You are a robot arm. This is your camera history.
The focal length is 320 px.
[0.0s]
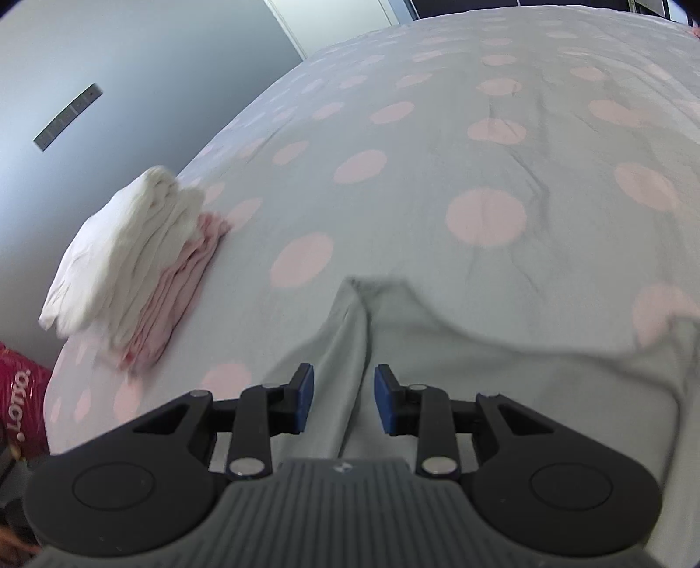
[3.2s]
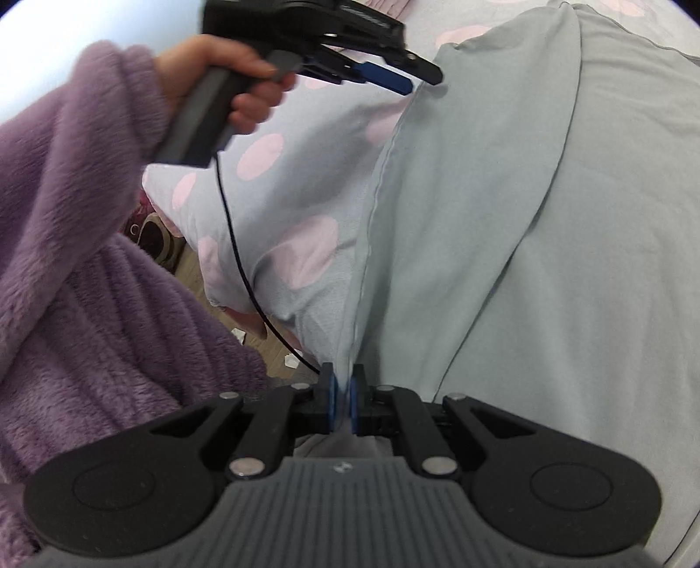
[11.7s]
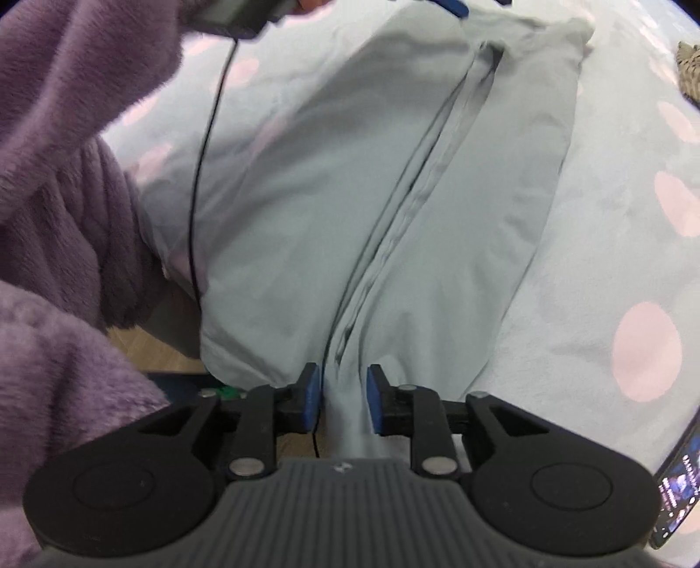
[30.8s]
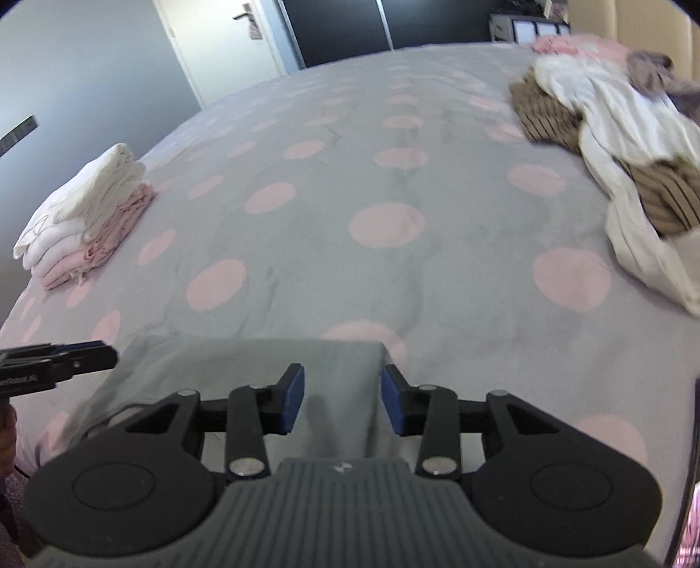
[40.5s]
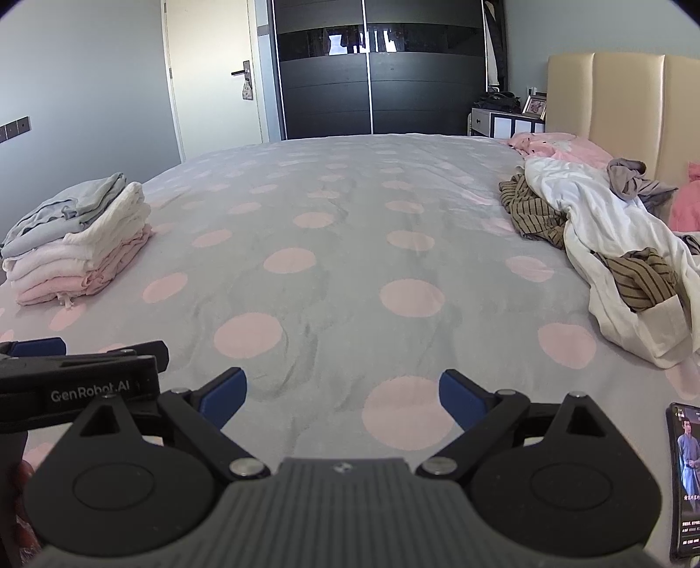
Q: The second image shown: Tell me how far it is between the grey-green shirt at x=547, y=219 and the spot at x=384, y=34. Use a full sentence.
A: Taking depth into account, the grey-green shirt at x=547, y=219 and the spot at x=384, y=34 are 16 centimetres apart.
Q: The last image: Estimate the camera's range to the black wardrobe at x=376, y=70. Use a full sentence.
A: The z-distance from the camera to the black wardrobe at x=376, y=70 is 204 centimetres.
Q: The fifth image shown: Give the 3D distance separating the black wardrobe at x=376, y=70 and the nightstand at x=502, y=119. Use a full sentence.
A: The estimated distance from the nightstand at x=502, y=119 to the black wardrobe at x=376, y=70 is 110 centimetres.
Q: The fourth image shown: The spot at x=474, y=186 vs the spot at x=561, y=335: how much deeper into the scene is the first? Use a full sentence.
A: The spot at x=474, y=186 is farther from the camera than the spot at x=561, y=335 by 14 centimetres.
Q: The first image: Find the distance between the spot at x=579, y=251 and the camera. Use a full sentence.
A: The distance between the lens and the spot at x=579, y=251 is 21 centimetres.
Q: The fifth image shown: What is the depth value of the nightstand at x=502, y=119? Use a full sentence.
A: The distance between the camera and the nightstand at x=502, y=119 comes out to 149 centimetres.
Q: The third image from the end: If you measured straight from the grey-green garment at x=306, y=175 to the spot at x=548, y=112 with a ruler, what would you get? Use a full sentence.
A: The 3D distance between the grey-green garment at x=306, y=175 and the spot at x=548, y=112 comes to 20 centimetres.
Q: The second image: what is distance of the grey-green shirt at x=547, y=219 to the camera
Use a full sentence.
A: The distance from the camera to the grey-green shirt at x=547, y=219 is 17 centimetres.
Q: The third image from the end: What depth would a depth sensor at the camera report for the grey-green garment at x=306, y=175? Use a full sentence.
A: Looking through the camera, the grey-green garment at x=306, y=175 is about 22 centimetres away.
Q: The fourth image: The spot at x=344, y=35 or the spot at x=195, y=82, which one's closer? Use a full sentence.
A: Between the spot at x=195, y=82 and the spot at x=344, y=35, the lens is nearest to the spot at x=344, y=35.
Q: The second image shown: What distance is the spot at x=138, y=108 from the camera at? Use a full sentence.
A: The spot at x=138, y=108 sits 15 centimetres from the camera.
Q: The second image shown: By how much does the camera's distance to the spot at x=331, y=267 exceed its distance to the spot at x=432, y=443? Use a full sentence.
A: Seen from the camera, the spot at x=331, y=267 lies further off than the spot at x=432, y=443 by about 18 centimetres.
